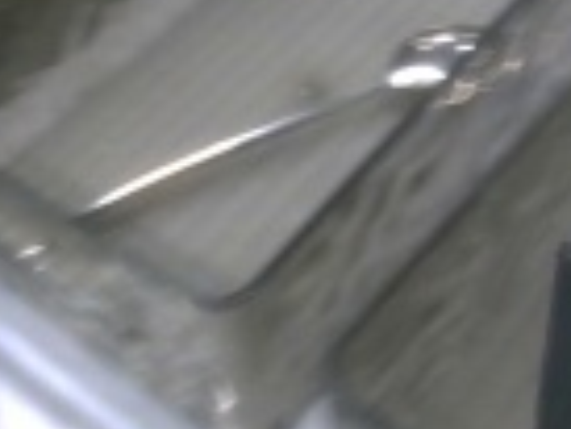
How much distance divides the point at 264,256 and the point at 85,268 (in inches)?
3.26

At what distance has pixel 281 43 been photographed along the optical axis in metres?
0.361

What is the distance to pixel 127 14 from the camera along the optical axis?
1.139 ft

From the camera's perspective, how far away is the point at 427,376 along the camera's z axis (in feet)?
0.848

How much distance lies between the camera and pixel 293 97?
1.119 ft

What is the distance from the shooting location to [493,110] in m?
0.269

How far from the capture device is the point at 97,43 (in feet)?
1.116

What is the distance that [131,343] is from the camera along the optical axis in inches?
9.50

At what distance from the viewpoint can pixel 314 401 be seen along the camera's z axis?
25.9 cm

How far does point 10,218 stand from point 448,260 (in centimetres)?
11.4

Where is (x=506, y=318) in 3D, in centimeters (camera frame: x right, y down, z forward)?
(6.3, 3.1, 27.2)

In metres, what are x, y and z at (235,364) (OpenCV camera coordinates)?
(-0.012, 0.035, 0.210)

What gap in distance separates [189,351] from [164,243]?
3.35 inches

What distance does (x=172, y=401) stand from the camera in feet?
0.828

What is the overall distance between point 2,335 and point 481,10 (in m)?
0.220

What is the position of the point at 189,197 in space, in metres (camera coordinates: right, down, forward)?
(-0.034, -0.006, 0.312)
